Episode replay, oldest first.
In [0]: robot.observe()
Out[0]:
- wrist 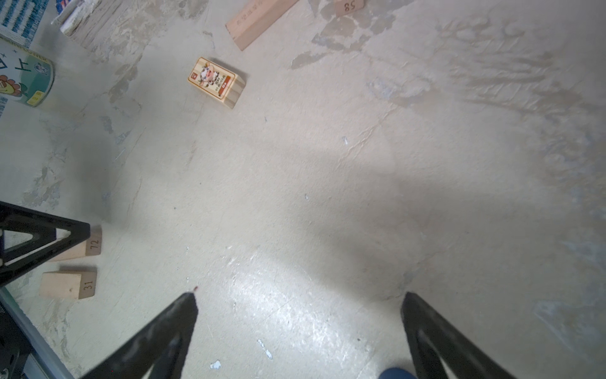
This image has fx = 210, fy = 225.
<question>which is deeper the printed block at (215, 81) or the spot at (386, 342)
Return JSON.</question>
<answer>{"answer": "printed block at (215, 81)"}</answer>
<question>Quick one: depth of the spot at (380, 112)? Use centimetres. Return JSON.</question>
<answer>{"answer_cm": 16.8}</answer>
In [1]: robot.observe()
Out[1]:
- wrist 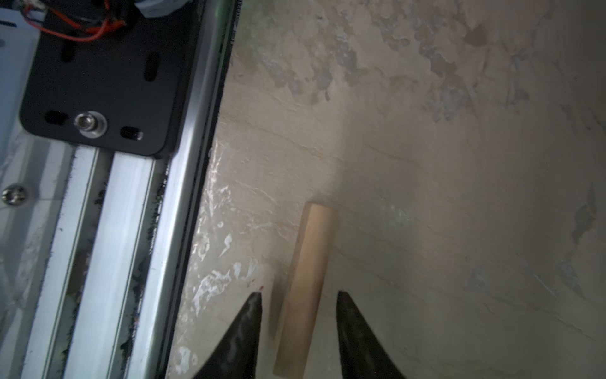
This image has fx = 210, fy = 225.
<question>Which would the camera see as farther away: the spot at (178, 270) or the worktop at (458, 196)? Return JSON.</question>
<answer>{"answer": "worktop at (458, 196)"}</answer>
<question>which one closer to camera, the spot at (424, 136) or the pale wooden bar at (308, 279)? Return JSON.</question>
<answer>{"answer": "pale wooden bar at (308, 279)"}</answer>
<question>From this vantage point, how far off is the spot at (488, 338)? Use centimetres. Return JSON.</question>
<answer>{"answer_cm": 13.5}</answer>
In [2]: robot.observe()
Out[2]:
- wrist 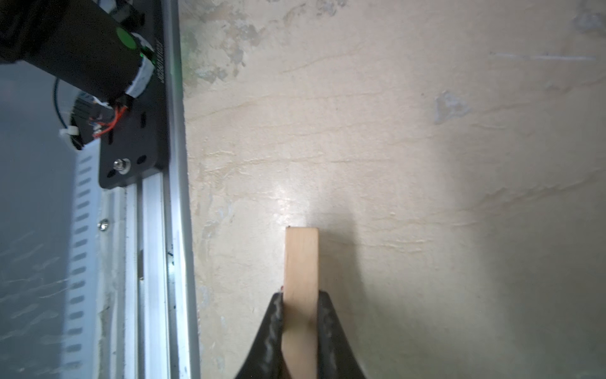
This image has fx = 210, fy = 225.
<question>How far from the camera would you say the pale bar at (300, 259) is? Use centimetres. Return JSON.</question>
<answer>{"answer_cm": 9.0}</answer>
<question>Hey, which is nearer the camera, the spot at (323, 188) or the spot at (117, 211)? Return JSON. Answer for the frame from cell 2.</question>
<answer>{"answer": "spot at (323, 188)"}</answer>
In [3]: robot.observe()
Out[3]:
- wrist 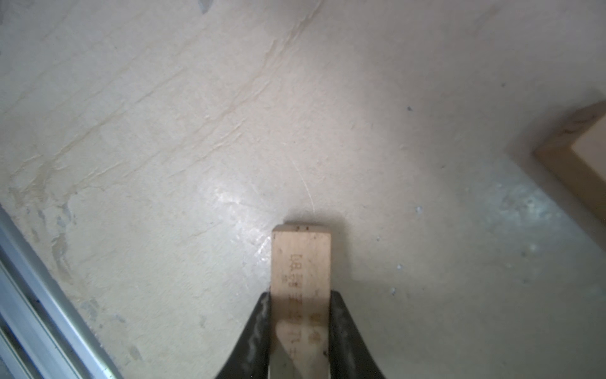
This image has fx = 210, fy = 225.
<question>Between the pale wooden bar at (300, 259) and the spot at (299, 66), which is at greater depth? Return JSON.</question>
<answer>{"answer": "spot at (299, 66)"}</answer>
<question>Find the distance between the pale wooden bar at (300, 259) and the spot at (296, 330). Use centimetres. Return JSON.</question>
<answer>{"answer_cm": 2.4}</answer>
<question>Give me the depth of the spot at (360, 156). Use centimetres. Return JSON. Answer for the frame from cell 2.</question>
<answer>{"answer_cm": 12.4}</answer>
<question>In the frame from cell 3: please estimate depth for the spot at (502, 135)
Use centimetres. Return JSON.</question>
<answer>{"answer_cm": 9.1}</answer>
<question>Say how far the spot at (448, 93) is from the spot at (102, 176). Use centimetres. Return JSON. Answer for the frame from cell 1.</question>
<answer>{"answer_cm": 21.8}</answer>
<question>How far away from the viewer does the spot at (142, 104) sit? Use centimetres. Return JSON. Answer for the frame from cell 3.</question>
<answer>{"answer_cm": 11.8}</answer>
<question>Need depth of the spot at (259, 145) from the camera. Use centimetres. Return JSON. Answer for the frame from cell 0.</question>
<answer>{"answer_cm": 19.9}</answer>
